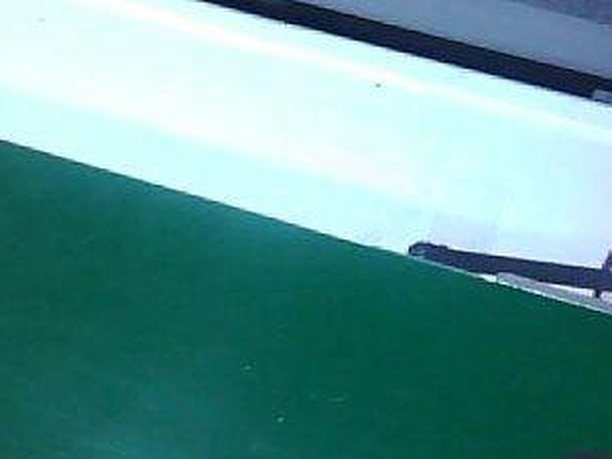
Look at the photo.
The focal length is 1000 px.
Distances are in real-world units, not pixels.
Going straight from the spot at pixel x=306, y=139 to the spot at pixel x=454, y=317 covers 6 in.
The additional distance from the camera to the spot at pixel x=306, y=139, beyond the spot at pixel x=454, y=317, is 5 in.
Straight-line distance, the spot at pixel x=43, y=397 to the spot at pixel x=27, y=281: 2 in.
